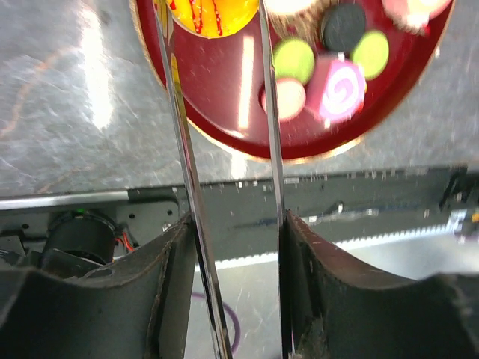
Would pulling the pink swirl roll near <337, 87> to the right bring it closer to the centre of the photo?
no
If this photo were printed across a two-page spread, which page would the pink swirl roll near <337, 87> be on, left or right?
right
